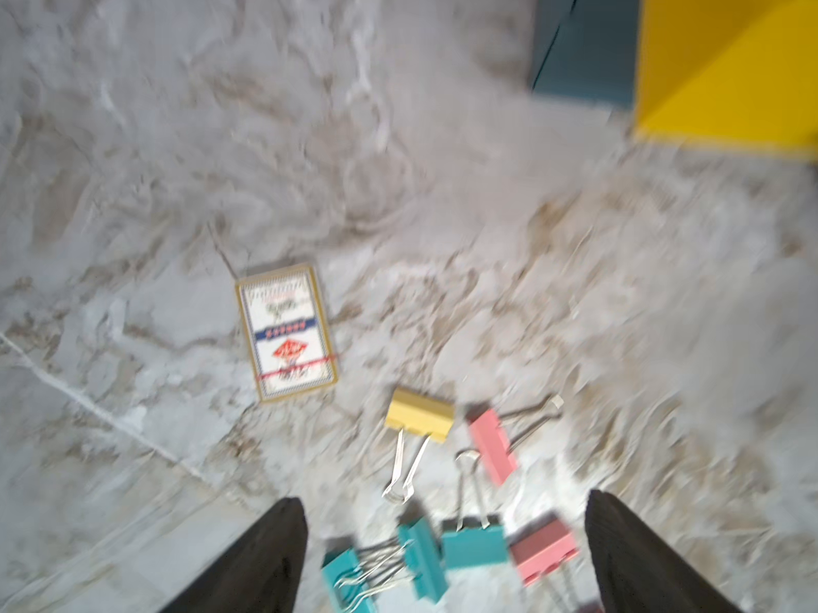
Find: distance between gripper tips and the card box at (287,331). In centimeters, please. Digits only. 21.2
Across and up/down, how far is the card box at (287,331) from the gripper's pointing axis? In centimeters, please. left by 12.1, down by 4.1
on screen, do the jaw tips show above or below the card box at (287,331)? below
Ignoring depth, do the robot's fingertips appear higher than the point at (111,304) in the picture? no
